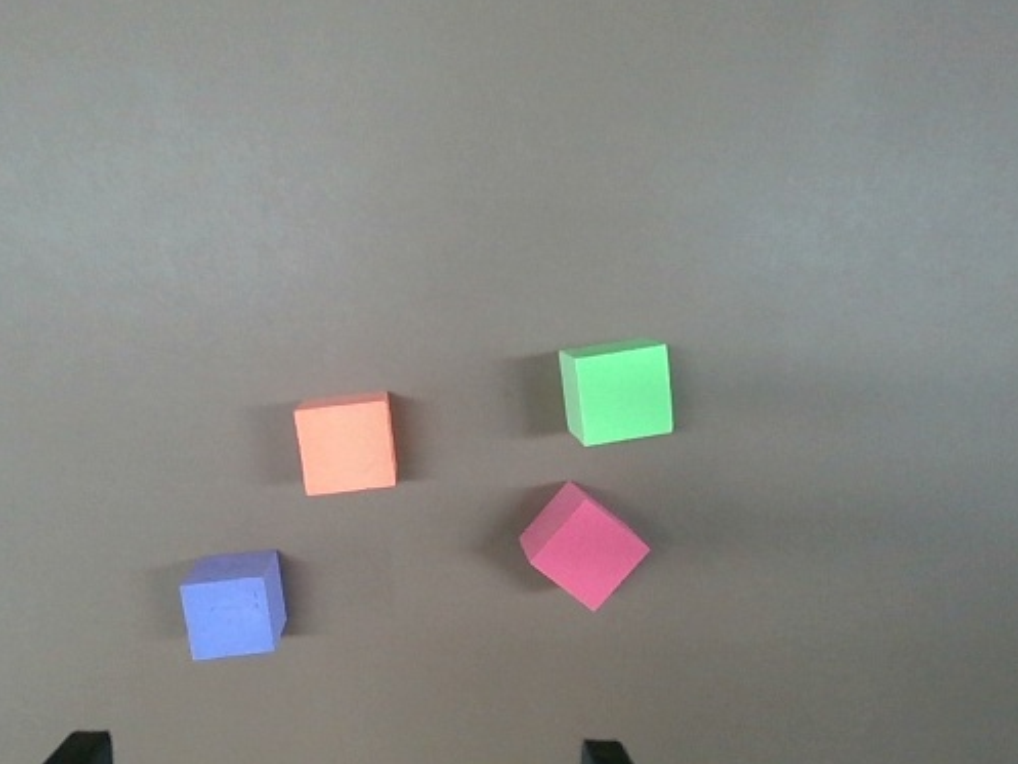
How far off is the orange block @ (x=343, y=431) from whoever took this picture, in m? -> 0.537 meters
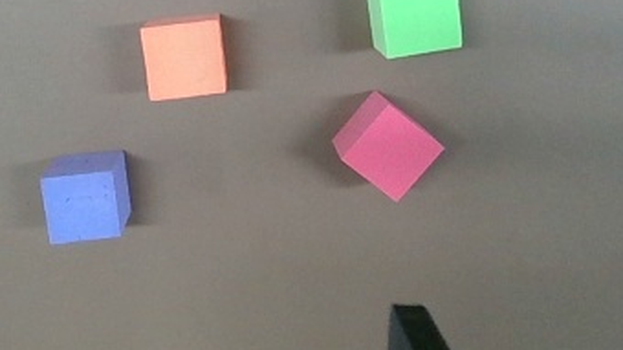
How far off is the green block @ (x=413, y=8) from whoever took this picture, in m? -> 0.553 meters
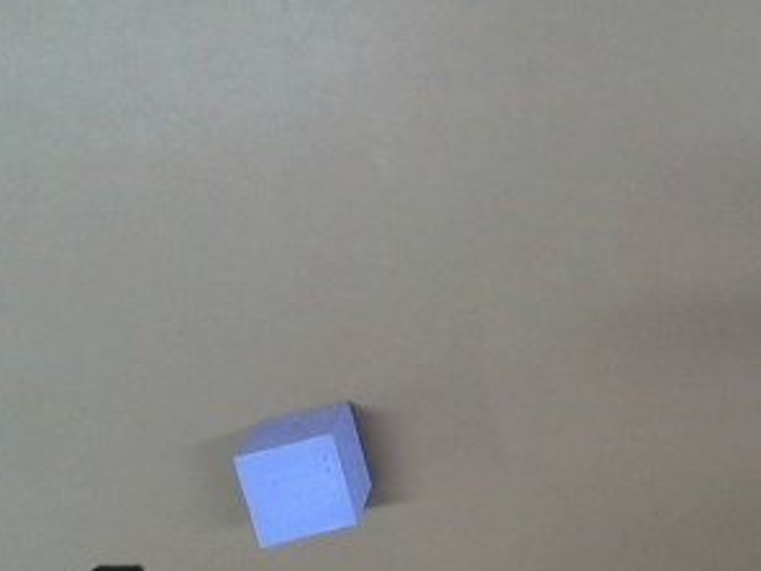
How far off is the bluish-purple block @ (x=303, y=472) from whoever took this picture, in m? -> 0.586 meters
